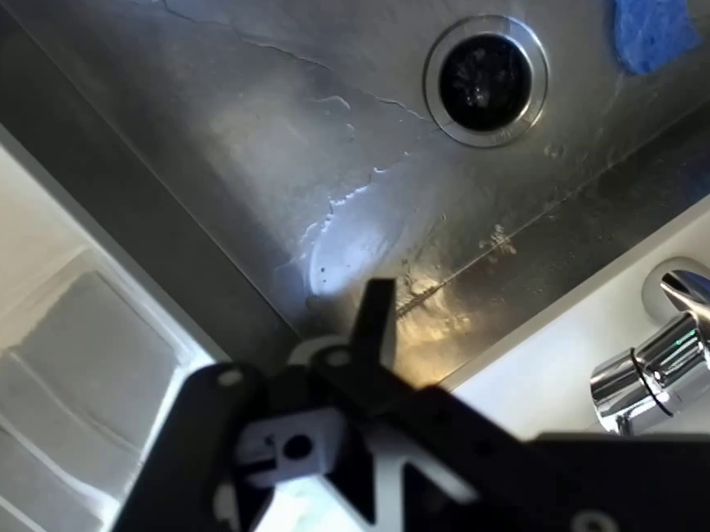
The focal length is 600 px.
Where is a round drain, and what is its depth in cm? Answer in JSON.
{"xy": [487, 64], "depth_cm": 53.9}
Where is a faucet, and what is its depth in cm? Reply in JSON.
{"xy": [646, 384], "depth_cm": 36.9}
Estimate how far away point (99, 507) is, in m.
0.267
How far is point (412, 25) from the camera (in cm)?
51.5
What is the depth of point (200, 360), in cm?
39.6
